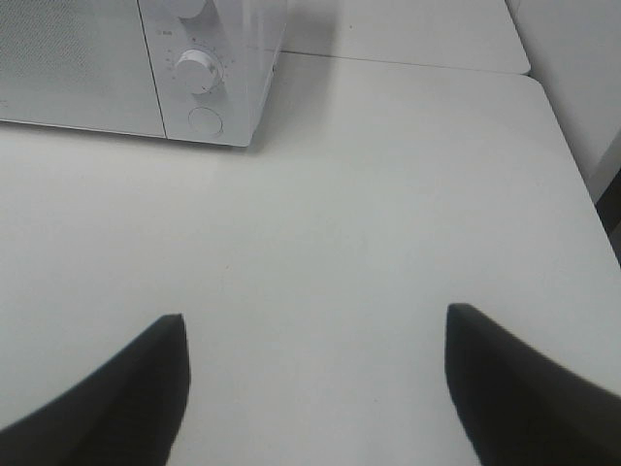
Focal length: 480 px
How wide does the hand have to open to take the power knob located at (197, 68) in cm? For the power knob located at (197, 68), the width is 3.8 cm.
How wide do my fingers need to spread to hold the round button located at (206, 121) in cm? A grasp on the round button located at (206, 121) requires a jaw opening of about 3.5 cm.
